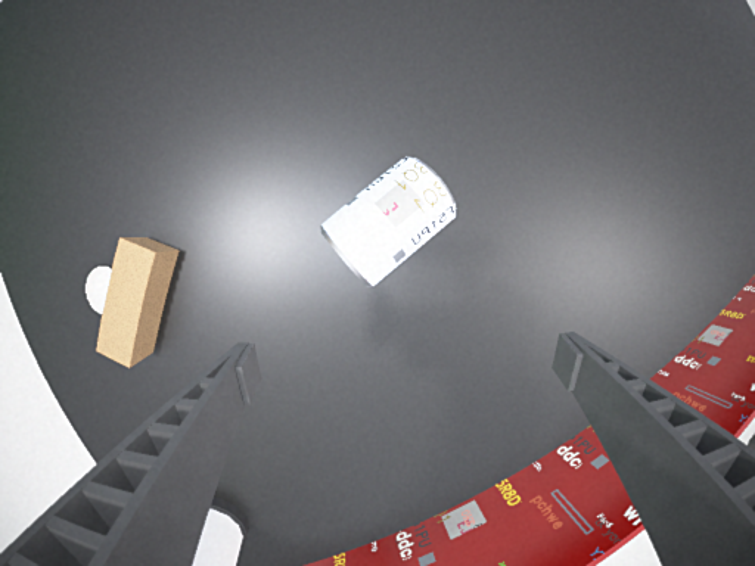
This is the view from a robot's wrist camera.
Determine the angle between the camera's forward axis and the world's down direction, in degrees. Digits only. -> 9
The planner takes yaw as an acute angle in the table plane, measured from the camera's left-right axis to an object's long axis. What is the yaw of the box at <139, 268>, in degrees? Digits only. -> 69
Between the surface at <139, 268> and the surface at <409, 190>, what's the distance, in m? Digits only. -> 0.258
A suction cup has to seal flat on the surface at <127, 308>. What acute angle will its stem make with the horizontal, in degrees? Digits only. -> 90
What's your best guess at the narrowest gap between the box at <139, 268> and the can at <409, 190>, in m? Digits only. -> 0.156
